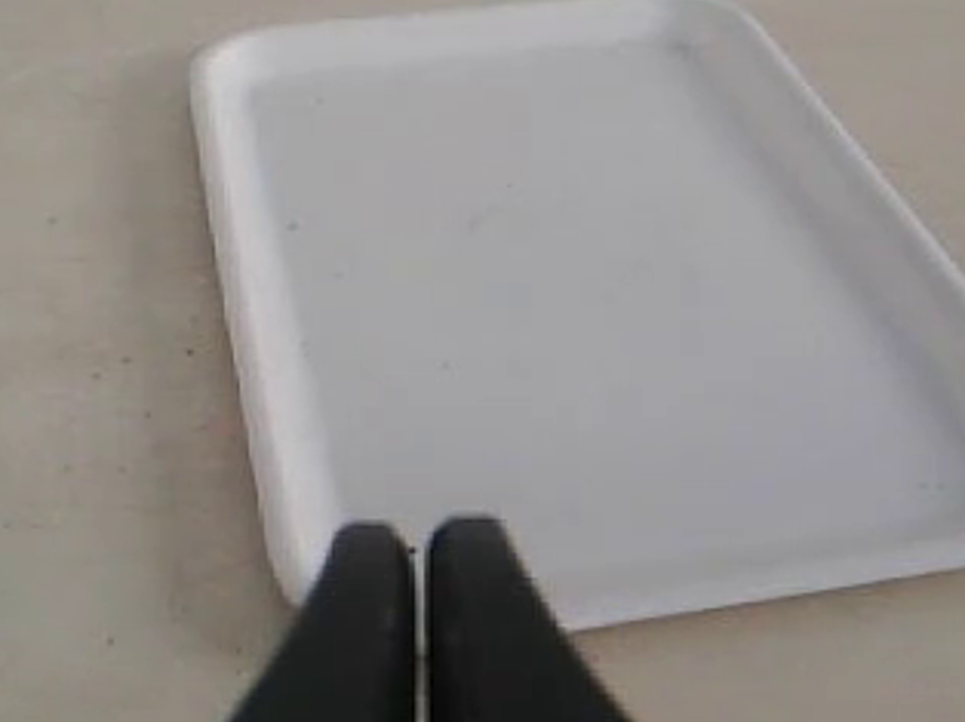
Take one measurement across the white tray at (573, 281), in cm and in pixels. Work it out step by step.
Real size ~ 19.5 cm
Edges: (238, 357), (939, 248)
Size in pixels = sqrt((939 - 238)**2 + (357 - 248)**2) = 709 px
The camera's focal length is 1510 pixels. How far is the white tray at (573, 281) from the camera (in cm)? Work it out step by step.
Depth = focal length * real size / size in pixels = 1510 * 19.5 / 709 = 41.5 cm
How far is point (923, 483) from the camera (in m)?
0.369
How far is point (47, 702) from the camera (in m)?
0.314
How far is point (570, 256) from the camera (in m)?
0.441
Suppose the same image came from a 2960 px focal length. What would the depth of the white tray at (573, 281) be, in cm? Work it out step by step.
Depth = focal length * real size / size in pixels = 2960 * 19.5 / 709 = 81.4 cm
